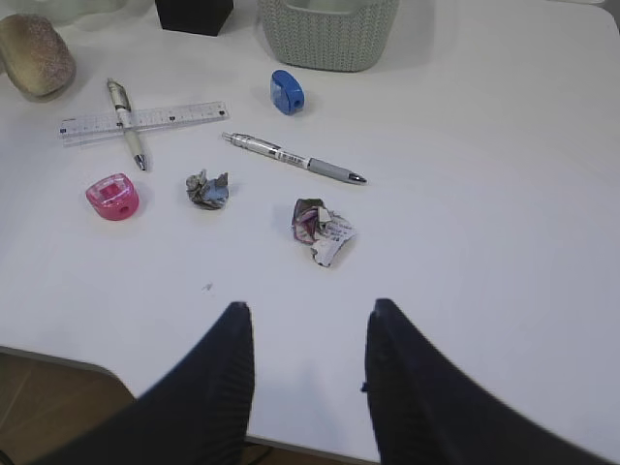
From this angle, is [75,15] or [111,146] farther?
[75,15]

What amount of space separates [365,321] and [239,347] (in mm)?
270

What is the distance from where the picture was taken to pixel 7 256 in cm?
39.0

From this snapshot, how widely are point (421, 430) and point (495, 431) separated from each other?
0.011m

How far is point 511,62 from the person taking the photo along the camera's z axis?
551 mm

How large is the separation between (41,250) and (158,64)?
0.258 metres

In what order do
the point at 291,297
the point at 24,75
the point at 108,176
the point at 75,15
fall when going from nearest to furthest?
the point at 291,297
the point at 108,176
the point at 24,75
the point at 75,15

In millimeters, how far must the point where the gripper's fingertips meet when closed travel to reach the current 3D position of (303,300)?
248

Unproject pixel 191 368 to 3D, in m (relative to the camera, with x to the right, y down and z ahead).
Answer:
(-0.021, 0.027, 0.085)

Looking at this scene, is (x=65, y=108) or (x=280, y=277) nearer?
(x=280, y=277)

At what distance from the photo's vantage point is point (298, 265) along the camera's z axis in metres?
0.384

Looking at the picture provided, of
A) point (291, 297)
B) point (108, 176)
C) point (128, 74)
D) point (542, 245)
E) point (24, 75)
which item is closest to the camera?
point (291, 297)

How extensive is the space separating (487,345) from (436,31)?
40.4 cm

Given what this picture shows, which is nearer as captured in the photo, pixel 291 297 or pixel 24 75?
pixel 291 297

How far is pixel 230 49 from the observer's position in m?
0.567

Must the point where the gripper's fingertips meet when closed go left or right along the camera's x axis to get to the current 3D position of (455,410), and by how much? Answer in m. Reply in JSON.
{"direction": "right", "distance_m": 0.023}

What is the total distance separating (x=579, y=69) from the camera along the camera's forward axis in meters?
0.544

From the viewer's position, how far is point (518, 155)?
460 mm

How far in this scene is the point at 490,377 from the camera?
12.99 inches

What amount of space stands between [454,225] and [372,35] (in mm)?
223

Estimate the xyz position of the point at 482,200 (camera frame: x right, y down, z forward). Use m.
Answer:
(0.153, -0.012, 0.426)

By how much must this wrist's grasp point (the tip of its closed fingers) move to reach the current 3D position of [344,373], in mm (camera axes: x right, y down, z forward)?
(24, 86, 210)

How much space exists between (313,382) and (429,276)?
124mm

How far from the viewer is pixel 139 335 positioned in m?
0.349

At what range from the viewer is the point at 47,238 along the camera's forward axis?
1.313ft

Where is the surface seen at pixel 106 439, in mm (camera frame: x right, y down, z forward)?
(-28, 30, 64)

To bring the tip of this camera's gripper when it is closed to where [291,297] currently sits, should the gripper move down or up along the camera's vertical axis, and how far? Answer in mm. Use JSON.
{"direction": "down", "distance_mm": 39}
